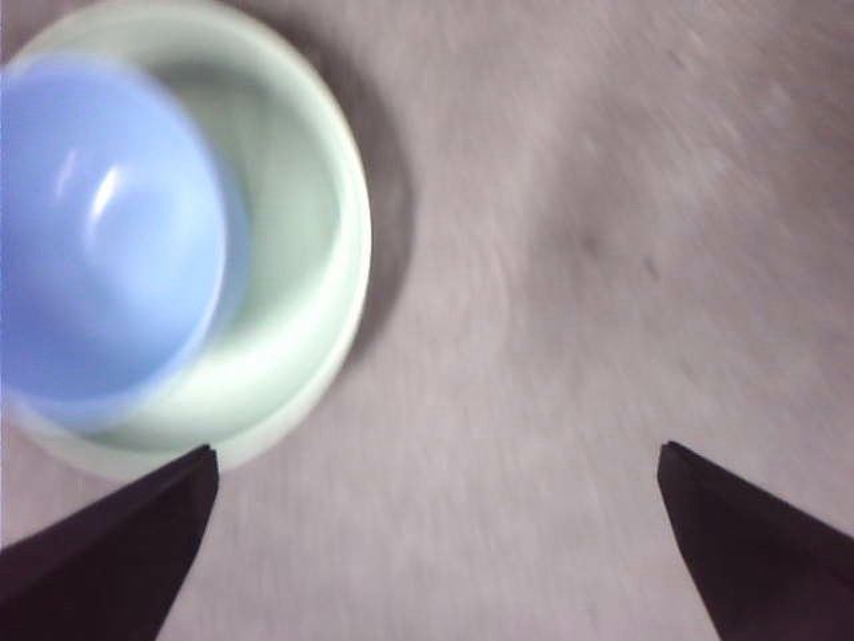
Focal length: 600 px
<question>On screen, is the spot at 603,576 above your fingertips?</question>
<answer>No.</answer>
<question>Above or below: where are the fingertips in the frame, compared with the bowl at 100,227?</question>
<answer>The fingertips appear below the bowl at 100,227 in the frame.</answer>
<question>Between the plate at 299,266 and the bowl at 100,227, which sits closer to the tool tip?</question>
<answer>The plate, it's closer.</answer>
